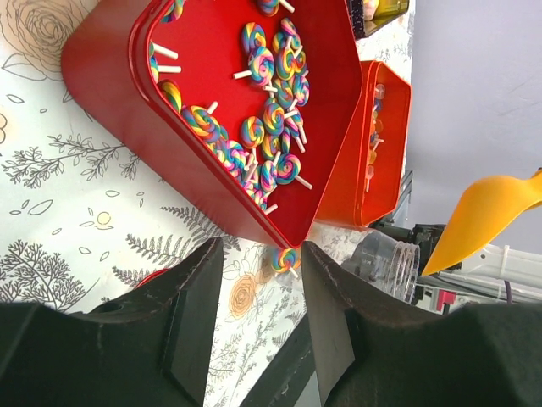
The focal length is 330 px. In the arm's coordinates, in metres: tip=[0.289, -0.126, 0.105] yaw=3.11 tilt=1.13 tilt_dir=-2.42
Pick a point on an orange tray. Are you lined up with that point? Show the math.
Orange tray: at (349, 207)
Going straight down, the gripper lands at: (136, 219)
Gap right in the picture ≈ 0.236 m
Gap up in the picture ≈ -0.029 m (as if seen from straight overhead; perspective puts the point's pixel above the landing spot)
Picture right, in the arm's axes = (cos(yaw), sin(yaw)) = (cos(3.11), sin(3.11)) = (-1.000, 0.032)
Picture up, in the arm's axes = (-sin(yaw), cos(yaw)) = (-0.032, -1.000)
Move = gap right × picture right + gap up × picture up = 0.236 × (-1.000, 0.032) + (-0.029) × (-0.032, -1.000) = (-0.235, 0.037) m
New position = tip + move = (0.289, -0.126) + (-0.235, 0.037) = (0.054, -0.089) m
Length of the move = √((-0.235)² + 0.037²) = 0.238 m
Lined up (within 0.02 m)? 0.238 ≥ 0.02, so no
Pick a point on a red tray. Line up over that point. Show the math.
Red tray: at (106, 72)
Going straight down, the gripper lands at: (136, 219)
Gap right in the picture ≈ -0.035 m
Gap up in the picture ≈ 0.074 m
Picture right, in the arm's axes = (cos(yaw), sin(yaw)) = (cos(3.11), sin(3.11)) = (-1.000, 0.032)
Picture up, in the arm's axes = (-sin(yaw), cos(yaw)) = (-0.032, -1.000)
Move = gap right × picture right + gap up × picture up = -0.035 × (-1.000, 0.032) + 0.074 × (-0.032, -1.000) = (0.033, -0.075) m
New position = tip + move = (0.289, -0.126) + (0.033, -0.075) = (0.322, -0.201) m
Length of the move = √(0.033² + (-0.075)²) = 0.082 m
Lined up before the move (within 0.02 m)? 0.082 ≥ 0.02, so no
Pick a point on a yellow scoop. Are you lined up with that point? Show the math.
Yellow scoop: at (494, 201)
Going straight down, the gripper lands at: (136, 219)
Gap right in the picture ≈ 0.207 m
Gap up in the picture ≈ -0.003 m
Picture right, in the arm's axes = (cos(yaw), sin(yaw)) = (cos(3.11), sin(3.11)) = (-1.000, 0.032)
Picture up, in the arm's axes = (-sin(yaw), cos(yaw)) = (-0.032, -1.000)
Move = gap right × picture right + gap up × picture up = 0.207 × (-1.000, 0.032) + (-0.003) × (-0.032, -1.000) = (-0.207, 0.010) m
New position = tip + move = (0.289, -0.126) + (-0.207, 0.010) = (0.082, -0.116) m
Length of the move = √((-0.207)² + 0.010²) = 0.207 m
Lined up (within 0.02 m)? 0.207 ≥ 0.02, so no
